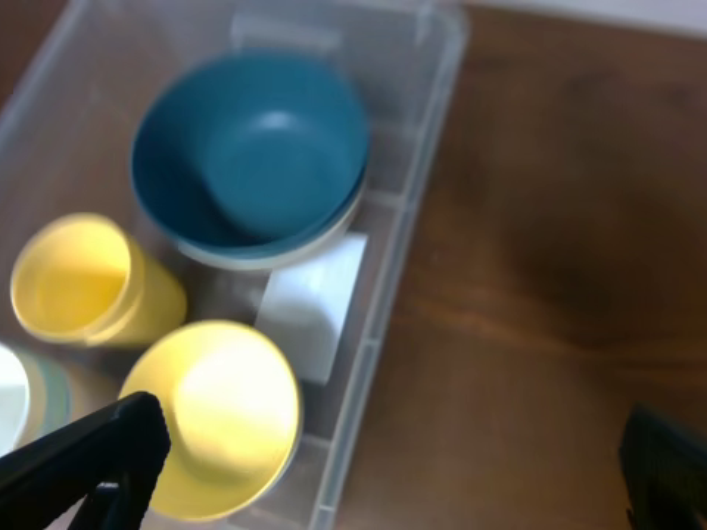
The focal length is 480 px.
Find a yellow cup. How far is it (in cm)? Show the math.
Location: (97, 295)
Edges: (98, 215), (98, 343)
Span in the image = 343 - 215 = 128 px
True span ≈ 8.1 cm
Distance = focal length · true span / span in the image = 480 · 8.1 / 128 = 30.4 cm
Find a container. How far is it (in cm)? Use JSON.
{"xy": [122, 44], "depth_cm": 35.5}
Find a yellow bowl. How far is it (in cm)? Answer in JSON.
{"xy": [215, 370], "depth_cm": 34.6}
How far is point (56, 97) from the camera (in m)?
0.320
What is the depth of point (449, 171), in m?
0.434
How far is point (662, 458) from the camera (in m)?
0.085
